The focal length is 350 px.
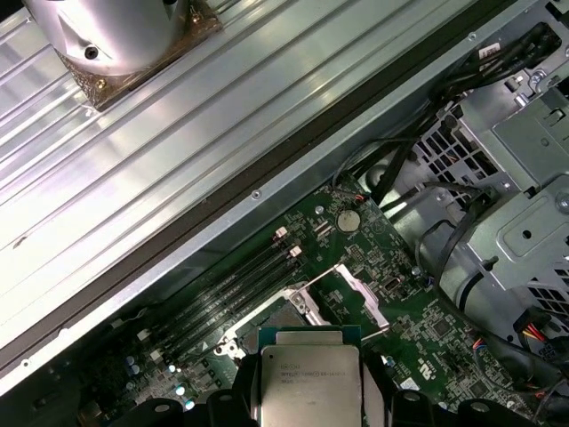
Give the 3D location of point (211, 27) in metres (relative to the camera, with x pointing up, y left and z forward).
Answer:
(0.198, 0.074, 0.361)

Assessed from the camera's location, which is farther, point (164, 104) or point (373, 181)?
point (164, 104)

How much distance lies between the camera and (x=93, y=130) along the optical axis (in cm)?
36.8

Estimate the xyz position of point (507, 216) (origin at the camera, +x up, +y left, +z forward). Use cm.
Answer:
(0.1, -15.0, 23.3)

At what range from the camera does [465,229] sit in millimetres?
241

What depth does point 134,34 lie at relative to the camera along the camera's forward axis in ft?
1.092

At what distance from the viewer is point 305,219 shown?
0.321 m

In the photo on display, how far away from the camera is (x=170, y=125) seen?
0.365m

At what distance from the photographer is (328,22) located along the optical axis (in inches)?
14.42

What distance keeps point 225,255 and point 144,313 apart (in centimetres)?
8.7

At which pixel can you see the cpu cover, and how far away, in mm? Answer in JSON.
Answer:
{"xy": [368, 301], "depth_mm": 308}

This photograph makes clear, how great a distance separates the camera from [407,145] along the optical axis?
32.5cm

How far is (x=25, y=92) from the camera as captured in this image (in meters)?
0.377

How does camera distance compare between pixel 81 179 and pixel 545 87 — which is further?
pixel 81 179

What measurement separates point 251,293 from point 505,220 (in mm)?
205

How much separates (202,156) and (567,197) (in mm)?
306

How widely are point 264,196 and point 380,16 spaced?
298 millimetres

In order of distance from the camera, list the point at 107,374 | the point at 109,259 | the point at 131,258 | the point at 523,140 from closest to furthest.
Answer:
the point at 131,258
the point at 523,140
the point at 107,374
the point at 109,259
